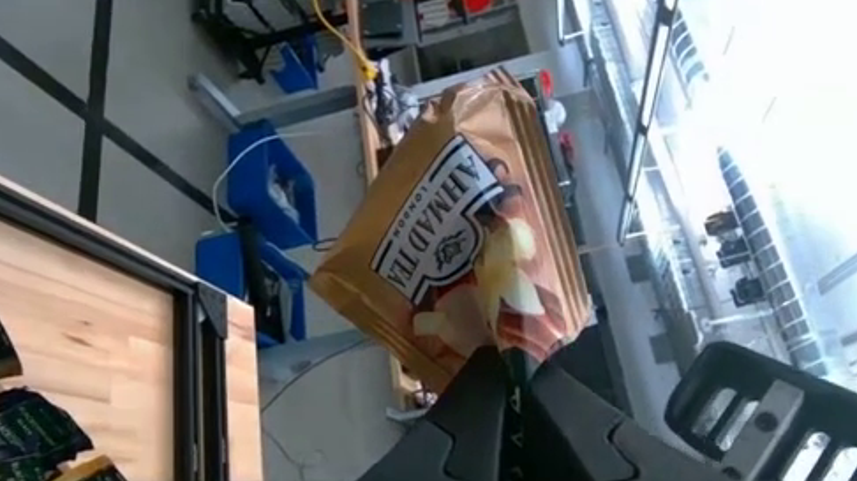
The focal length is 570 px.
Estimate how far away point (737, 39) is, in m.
3.780
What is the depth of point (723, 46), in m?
3.880
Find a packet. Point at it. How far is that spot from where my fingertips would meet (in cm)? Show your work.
Where the fingertips would meet: at (508, 378), depth ≈ 11.0 cm
Packet: at (448, 272), depth ≈ 10.7 cm
Forward = object depth - fingertip depth = 10.7 - 11.0 = -0.3 cm
Right of the fingertips ≈ -1.1 cm
Down from the fingertips ≈ -2.0 cm
Total distance = sqrt(forward^2 + right^2 + down^2) = sqrt((-0.3)^2 + (-1.1)^2 + (-2.0)^2) = 2.3 cm
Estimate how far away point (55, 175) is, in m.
1.643
